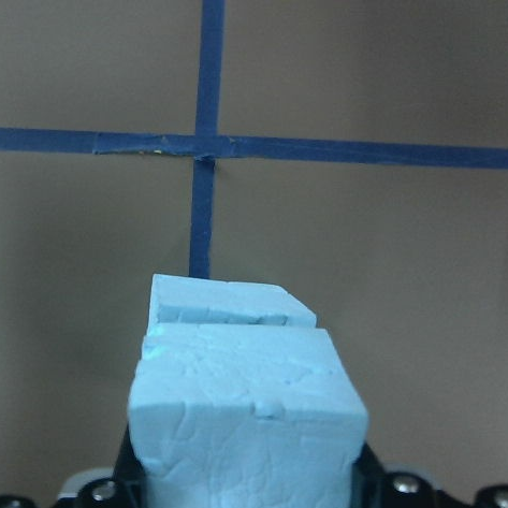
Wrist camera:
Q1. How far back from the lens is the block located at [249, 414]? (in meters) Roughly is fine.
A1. roughly 0.12 m

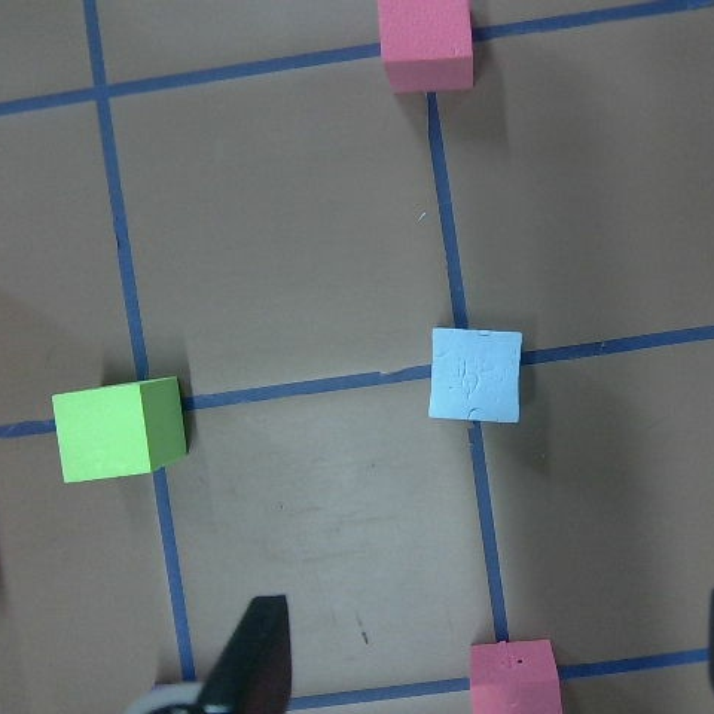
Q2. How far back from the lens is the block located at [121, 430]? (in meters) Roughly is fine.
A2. roughly 0.45 m

